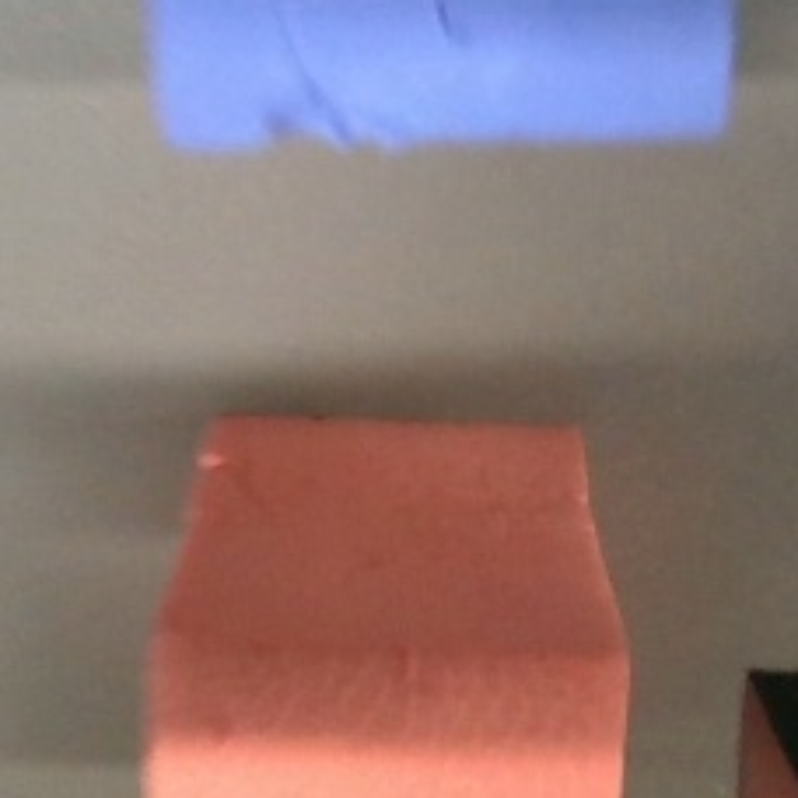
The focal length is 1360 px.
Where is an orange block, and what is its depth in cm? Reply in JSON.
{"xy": [390, 645], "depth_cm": 16.5}
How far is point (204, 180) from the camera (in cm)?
20.9
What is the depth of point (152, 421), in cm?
22.1
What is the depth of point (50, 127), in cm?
20.6
